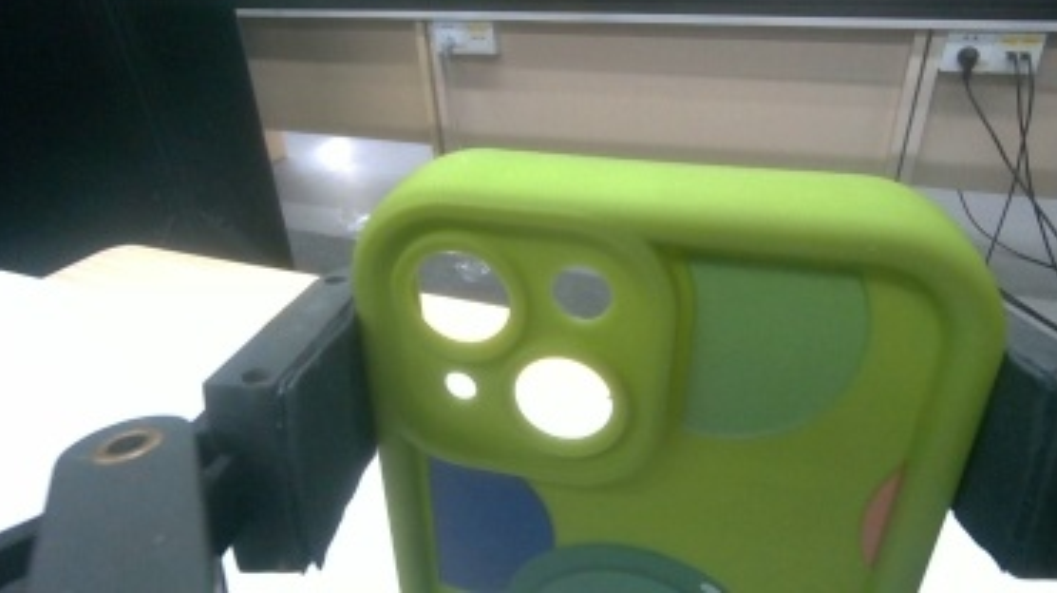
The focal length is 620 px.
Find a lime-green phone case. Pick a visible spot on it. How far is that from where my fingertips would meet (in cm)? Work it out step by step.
Where the fingertips would meet: pixel (621, 287), depth ≈ 11.2 cm
Lime-green phone case: pixel (688, 429), depth ≈ 7.9 cm
Ahead = object depth - fingertip depth = 7.9 - 11.2 = -3.3 cm
Right of the fingertips ≈ 0.6 cm
Down from the fingertips ≈ 1.6 cm
Straight-line distance = sqrt(ahead^2 + right^2 + down^2) = sqrt((-3.3)^2 + 0.6^2 + 1.6^2) = 3.7 cm
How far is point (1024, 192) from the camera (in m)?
1.33
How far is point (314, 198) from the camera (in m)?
2.27
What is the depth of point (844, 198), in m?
0.07
